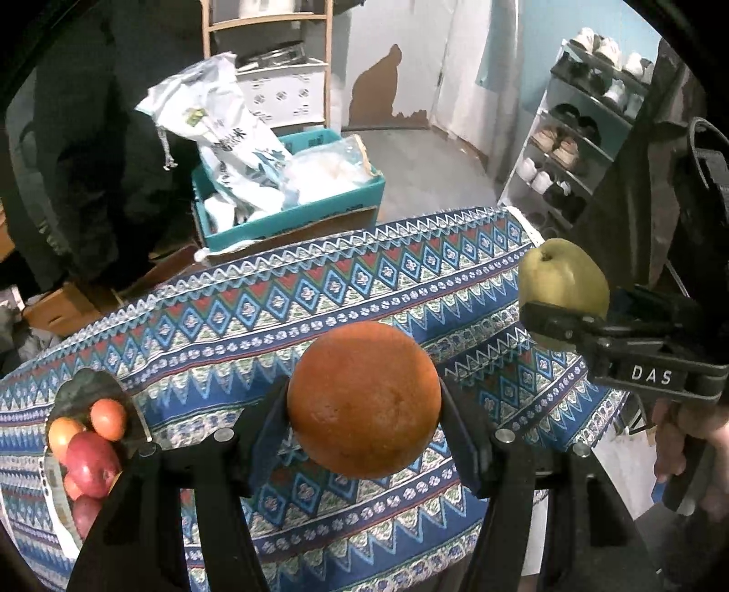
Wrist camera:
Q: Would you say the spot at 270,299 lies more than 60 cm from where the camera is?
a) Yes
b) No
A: b) No
